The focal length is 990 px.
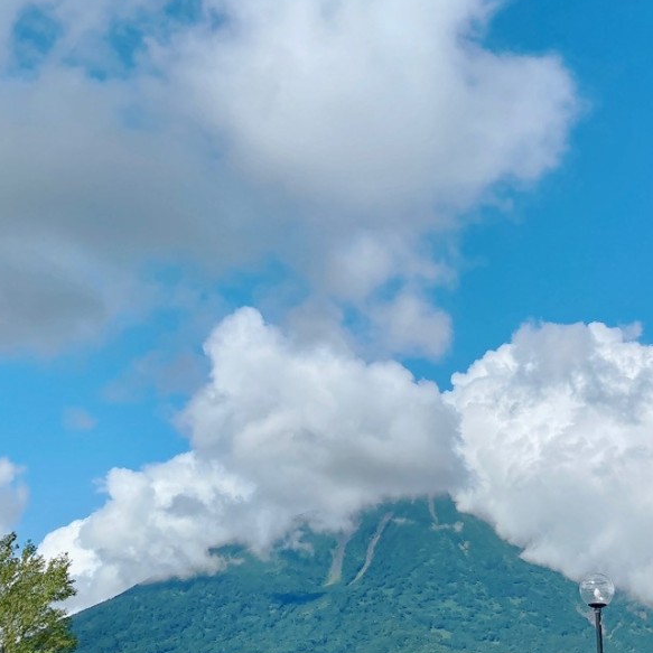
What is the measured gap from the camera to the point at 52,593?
26929 mm

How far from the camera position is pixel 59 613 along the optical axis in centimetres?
2748

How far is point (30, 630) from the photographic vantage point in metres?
26.3

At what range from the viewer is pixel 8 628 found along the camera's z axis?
84.9 feet

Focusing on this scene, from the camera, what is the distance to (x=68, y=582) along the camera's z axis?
2779cm

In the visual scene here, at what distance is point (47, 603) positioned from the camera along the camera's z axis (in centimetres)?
2684
